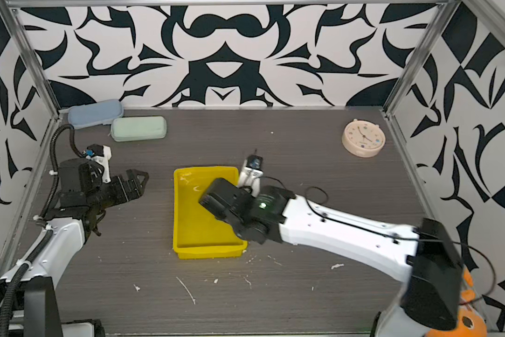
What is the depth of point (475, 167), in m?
0.887
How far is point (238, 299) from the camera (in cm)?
83.9
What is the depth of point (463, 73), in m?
0.934
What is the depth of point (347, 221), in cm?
50.5
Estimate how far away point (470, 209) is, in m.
0.903
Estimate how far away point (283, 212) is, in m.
0.543
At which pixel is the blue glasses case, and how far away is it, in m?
(103, 112), 1.183 m
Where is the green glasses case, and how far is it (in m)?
(123, 130), 1.145 m
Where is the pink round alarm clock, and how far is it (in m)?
(363, 138), 1.122 m
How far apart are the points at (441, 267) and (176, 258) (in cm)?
57.8
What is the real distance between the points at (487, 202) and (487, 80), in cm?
29.1
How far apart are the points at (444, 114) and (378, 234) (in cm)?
71.9
